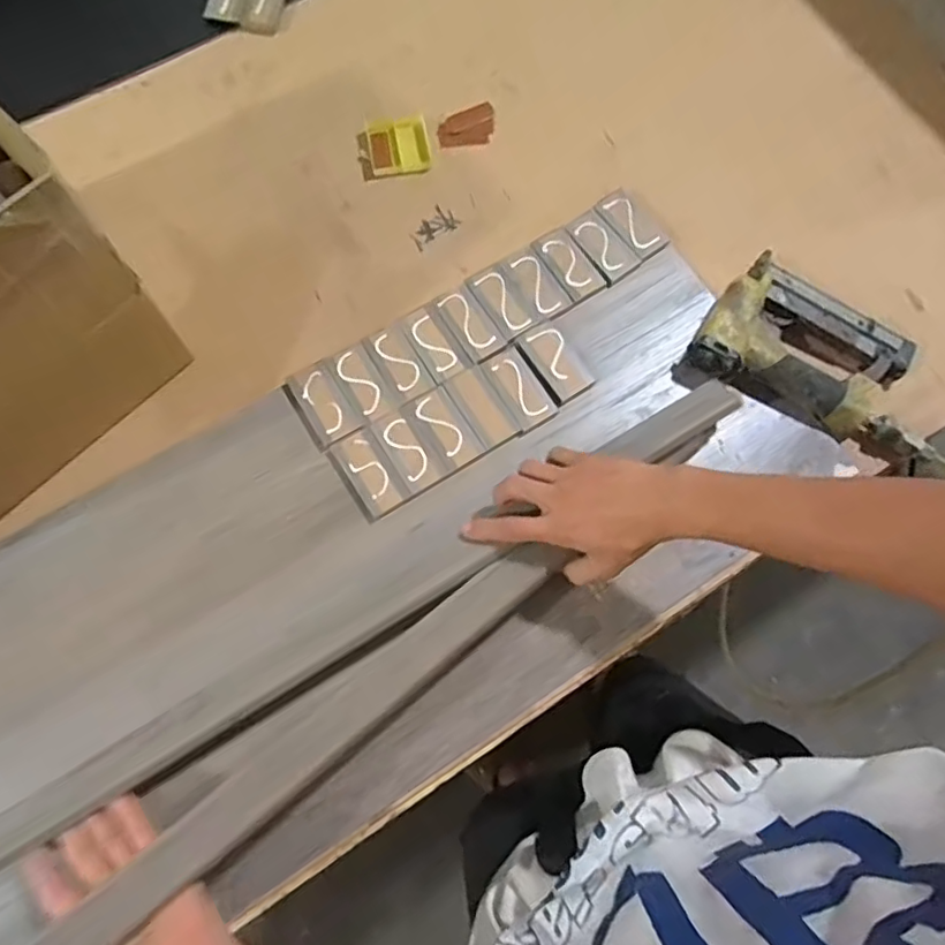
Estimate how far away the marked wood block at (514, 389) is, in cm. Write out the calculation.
Endpoints: (495, 354), (542, 423)
True size ≈ 8.0 cm
Apparent size = √((542 − 495)² + (423 − 354)²) = 83 px
Focal length ≈ 670 px
Distance = focal length × true size / apparent size = 670 × 8.0 / 83 = 64.6 cm
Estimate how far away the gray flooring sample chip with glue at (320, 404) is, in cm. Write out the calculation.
Endpoints: (304, 370), (343, 437)
True size ≈ 7.3 cm
Apparent size = √((343 − 304)² + (437 − 370)²) = 78 px
Distance = focal length × true size / apparent size = 670 × 7.3 / 78 = 62.7 cm
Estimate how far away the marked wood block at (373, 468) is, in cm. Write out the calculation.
Endpoints: (345, 438), (392, 510)
True size ≈ 8.0 cm
Apparent size = √((392 − 345)² + (510 − 438)²) = 86 px
Distance = focal length × true size / apparent size = 670 × 8.0 / 86 = 62.3 cm
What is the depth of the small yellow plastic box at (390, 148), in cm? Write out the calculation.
Endpoints: (358, 154), (430, 144)
True size ≈ 7.9 cm
Apparent size = √((430 − 358)² + (154 − 144)²) = 73 px
Distance = focal length × true size / apparent size = 670 × 7.9 / 73 = 72.5 cm
